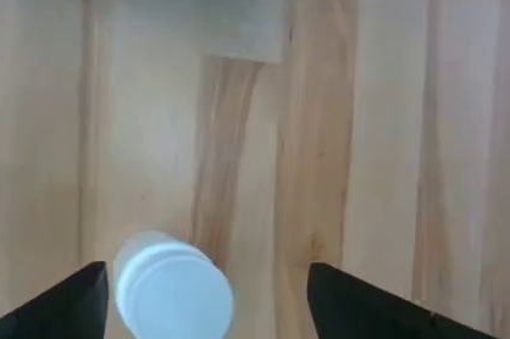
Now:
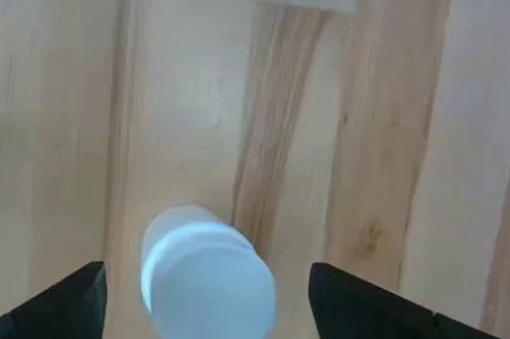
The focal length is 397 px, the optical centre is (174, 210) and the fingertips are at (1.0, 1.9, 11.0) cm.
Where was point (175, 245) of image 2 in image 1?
[146, 260]
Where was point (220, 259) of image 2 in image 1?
[186, 271]
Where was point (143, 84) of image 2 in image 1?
[107, 126]
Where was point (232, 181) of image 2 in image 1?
[189, 207]
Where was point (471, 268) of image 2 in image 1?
[397, 271]
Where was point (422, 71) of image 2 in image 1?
[340, 109]
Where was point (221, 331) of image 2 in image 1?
[188, 329]
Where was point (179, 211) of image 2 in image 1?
[146, 234]
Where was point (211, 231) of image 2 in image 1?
[176, 248]
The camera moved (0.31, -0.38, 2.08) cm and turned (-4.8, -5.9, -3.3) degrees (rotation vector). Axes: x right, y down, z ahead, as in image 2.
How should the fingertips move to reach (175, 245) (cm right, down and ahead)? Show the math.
In image 1: (146, 260)
Lens distortion: small
Without the rotation = (146, 260) rotated by (4.8, 5.9, 3.3) degrees = (185, 226)
Parallax in y = 226 − 245 = -19 px
Pixels from centre = 226 − 210 = 16 px
Depth = (focal length × move down − pixels from centre × move ahead) / parallax = (397 × (-0.38) − 16 × 2.08) / (-19) = (-150.86 − 33.28) / (-19) = -184.14 / (-19) = 9.7 cm
Right of the camera = (x − centre x) × depth / focal length = (175 − 174) × 9.7 / 397 = 0.0 cm
Down from the camera = (y − centre y) × depth / focal length = (245 − 210) × 9.7 / 397 = 0.9 cm
Offset = (right, down, depth) − fingertips = (0.0, 0.9, 9.7) − (1.0, 1.9, 11.0) = (-1.0, -1.0, -1.3) cm
Would closing now pinch that exact spot? maybe
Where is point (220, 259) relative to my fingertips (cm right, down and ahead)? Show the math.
In image 1: (186, 271)
Lens distortion: small
Without the rotation = (186, 271) rotated by (4.8, 5.9, 3.3) degrees = (224, 239)
Parallax in y = 239 − 259 = -20 px
Pixels from centre = 239 − 210 = 29 px
Depth = (focal length × move down − pixels from centre × move ahead) / parallax = (397 × (-0.38) − 29 × 2.08) / (-20) = (-150.86 − 60.32) / (-20) = -211.18 / (-20) = 10.6 cm
Right of the camera = (x − centre x) × depth / focal length = (220 − 174) × 10.6 / 397 = 1.2 cm
Down from the camera = (y − centre y) × depth / focal length = (259 − 210) × 10.6 / 397 = 1.3 cm
Offset = (right, down, depth) − fingertips = (1.2, 1.3, 10.6) − (1.0, 1.9, 11.0) = (0.2, -0.6, -0.4) cm
Would closing now pinch that exact spot? yes
